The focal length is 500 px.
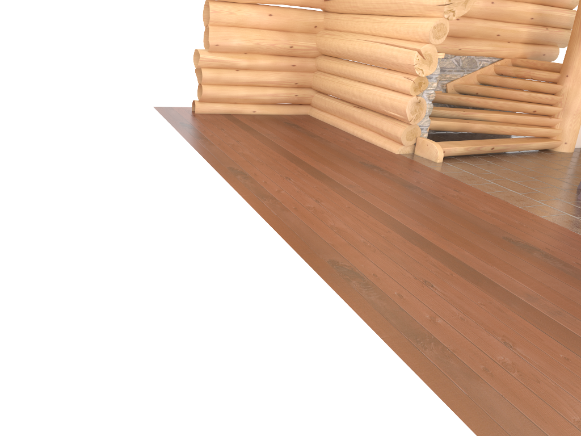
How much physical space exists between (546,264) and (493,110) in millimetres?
5350

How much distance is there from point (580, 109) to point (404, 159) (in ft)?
12.2

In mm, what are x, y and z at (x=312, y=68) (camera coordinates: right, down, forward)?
(442, -2950, 9929)

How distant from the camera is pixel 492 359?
3040 millimetres

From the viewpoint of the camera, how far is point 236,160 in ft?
21.8

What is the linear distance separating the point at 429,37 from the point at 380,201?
2.92m

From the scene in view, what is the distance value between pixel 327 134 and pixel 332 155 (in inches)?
57.0

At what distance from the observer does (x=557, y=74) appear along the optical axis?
877 centimetres

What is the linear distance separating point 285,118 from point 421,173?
142 inches

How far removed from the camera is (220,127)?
8426mm

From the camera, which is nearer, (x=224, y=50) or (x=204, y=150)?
(x=204, y=150)

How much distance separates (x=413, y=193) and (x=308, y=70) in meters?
4.89

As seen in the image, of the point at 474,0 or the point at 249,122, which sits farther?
the point at 249,122

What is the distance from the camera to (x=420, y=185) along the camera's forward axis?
629cm

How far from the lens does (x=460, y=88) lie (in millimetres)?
9254

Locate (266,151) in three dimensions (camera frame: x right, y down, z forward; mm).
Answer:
(-338, -956, 7214)

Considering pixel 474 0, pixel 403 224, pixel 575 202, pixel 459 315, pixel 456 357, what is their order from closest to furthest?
pixel 456 357 → pixel 459 315 → pixel 403 224 → pixel 575 202 → pixel 474 0

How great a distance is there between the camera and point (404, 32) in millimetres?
7515

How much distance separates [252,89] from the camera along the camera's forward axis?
9.62 m

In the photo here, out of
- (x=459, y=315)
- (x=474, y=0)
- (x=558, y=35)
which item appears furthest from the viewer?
(x=558, y=35)

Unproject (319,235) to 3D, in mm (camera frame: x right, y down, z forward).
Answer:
(260, 157, 4560)

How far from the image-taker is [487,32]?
9.00 metres

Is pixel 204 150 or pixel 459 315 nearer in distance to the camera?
pixel 459 315
